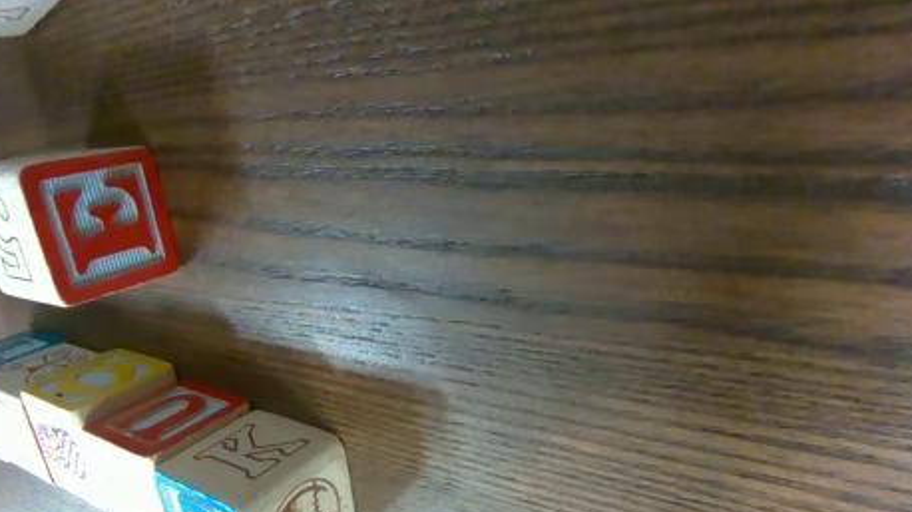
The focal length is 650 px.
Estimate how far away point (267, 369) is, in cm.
15.4
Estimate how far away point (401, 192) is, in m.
0.11
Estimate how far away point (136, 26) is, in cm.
13.6
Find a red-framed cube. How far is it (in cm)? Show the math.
Location: (72, 226)
Edge pixels: (53, 157), (89, 300)
Size in pixels = √((89 − 53)² + (300 − 157)²) = 147 px
Actual size ≈ 3.0 cm
Distance from the camera = focal length × actual size / size in pixels = 650 × 3.0 / 147 = 13.3 cm
